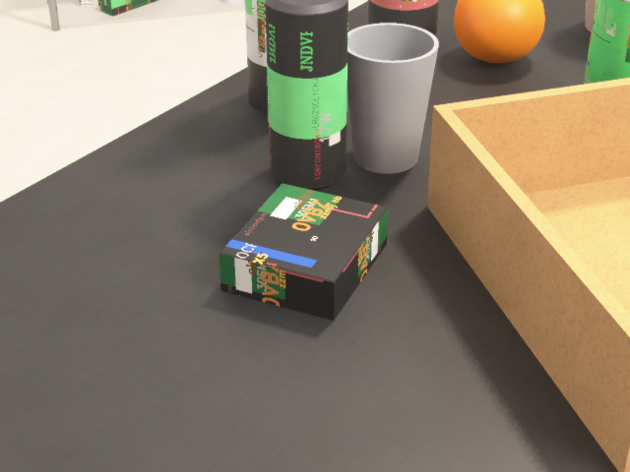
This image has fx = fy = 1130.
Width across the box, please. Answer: Approximately 8.3 cm
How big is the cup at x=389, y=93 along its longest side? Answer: Approximately 10.3 cm
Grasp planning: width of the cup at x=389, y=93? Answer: Approximately 5.5 cm
